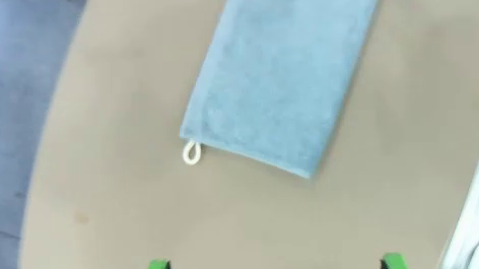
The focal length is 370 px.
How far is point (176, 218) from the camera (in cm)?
47.0
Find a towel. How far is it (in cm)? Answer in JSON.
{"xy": [287, 48], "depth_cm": 45.3}
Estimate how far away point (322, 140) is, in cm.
46.0
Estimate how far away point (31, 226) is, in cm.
47.4
